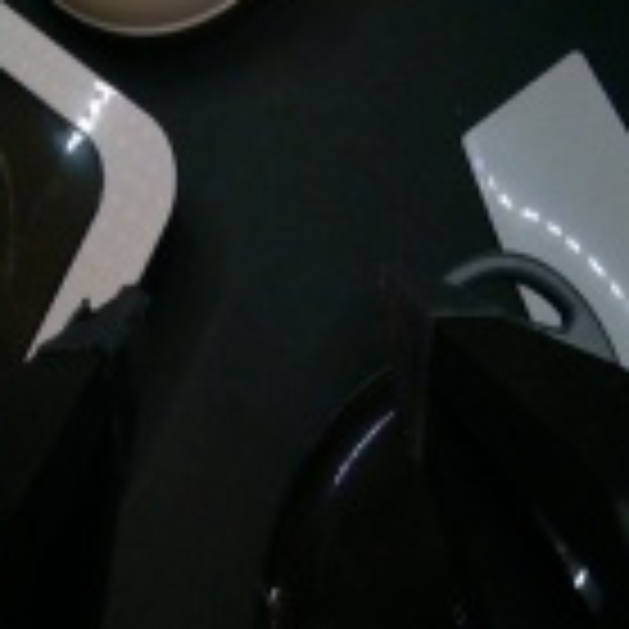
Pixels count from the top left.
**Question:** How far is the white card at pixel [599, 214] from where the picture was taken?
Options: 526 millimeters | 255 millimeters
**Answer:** 255 millimeters

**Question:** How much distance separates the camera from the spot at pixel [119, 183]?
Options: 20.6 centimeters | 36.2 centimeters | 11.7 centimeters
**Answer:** 20.6 centimeters

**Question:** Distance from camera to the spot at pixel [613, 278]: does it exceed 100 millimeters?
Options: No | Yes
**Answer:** Yes

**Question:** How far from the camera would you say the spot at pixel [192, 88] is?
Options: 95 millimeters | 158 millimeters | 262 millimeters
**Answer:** 262 millimeters

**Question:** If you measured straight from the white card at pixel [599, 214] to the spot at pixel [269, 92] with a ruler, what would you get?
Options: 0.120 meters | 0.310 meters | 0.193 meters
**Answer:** 0.120 meters

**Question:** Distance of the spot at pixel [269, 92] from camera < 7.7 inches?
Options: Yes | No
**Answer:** No

